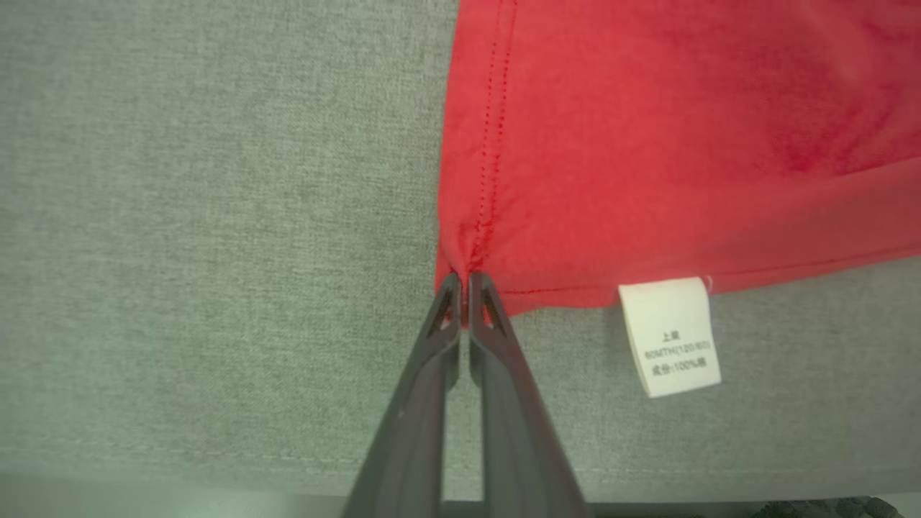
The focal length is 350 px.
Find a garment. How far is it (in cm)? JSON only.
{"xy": [682, 135], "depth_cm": 11.3}
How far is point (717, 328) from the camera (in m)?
0.113
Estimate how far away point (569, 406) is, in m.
0.114
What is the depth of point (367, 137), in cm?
11.1
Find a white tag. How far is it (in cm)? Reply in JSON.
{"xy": [666, 306], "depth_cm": 10.5}
